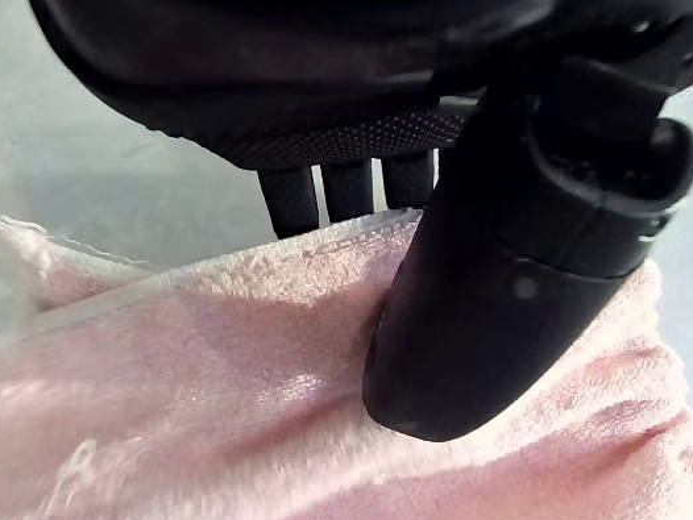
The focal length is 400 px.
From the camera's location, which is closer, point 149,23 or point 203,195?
point 149,23

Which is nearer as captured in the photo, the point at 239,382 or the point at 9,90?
the point at 239,382

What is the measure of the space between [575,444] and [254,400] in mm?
91

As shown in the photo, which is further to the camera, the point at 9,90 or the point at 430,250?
the point at 9,90

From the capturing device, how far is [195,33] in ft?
0.158

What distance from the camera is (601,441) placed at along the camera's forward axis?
0.350ft

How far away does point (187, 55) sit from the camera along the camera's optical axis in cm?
5.1

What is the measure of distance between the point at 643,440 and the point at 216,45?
0.134m

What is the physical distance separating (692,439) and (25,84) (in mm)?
351

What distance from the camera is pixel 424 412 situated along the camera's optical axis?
80 millimetres

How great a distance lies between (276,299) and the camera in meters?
0.099

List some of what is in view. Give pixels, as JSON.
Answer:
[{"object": "cloth", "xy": [214, 448]}]

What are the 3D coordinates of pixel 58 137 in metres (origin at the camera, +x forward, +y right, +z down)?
(0.216, -0.141, -0.060)

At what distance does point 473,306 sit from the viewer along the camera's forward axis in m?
0.060

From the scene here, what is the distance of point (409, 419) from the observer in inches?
3.27

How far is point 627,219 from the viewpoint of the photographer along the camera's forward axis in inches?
1.76

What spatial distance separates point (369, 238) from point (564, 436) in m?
0.082

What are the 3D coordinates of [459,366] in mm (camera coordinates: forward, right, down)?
(69, 20, 19)
